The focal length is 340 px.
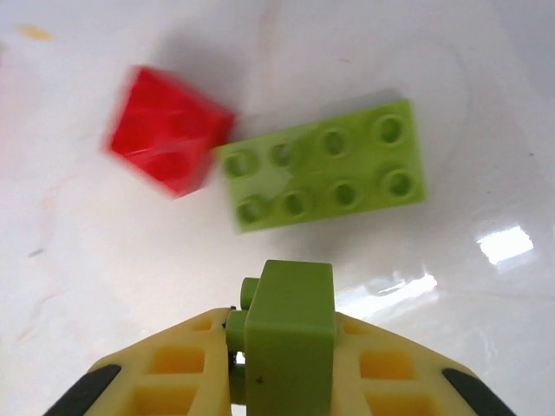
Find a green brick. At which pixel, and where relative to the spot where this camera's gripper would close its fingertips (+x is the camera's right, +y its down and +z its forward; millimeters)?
(290, 321), offset (2, -11, -26)

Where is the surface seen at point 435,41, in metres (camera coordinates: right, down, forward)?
(0.048, -0.050, 0.102)

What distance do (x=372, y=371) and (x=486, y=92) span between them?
0.088 meters

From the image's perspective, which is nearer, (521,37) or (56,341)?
(521,37)

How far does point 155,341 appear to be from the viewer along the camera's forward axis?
0.237 feet

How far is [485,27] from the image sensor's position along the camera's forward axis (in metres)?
0.098

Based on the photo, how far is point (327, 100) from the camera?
11.3 cm

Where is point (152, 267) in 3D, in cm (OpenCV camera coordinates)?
(-5.3, 2.5, 14.5)

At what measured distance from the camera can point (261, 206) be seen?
0.115 metres

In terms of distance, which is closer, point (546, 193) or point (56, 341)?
point (546, 193)

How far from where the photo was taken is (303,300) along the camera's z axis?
0.245ft

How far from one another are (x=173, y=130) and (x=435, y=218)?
91 millimetres

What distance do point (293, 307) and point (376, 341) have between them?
0.064 feet

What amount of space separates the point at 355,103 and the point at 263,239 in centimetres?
5.9

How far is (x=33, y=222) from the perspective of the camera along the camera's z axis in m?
0.154

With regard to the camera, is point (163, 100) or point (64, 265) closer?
point (163, 100)

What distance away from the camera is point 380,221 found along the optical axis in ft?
0.388

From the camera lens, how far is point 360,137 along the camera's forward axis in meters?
0.103
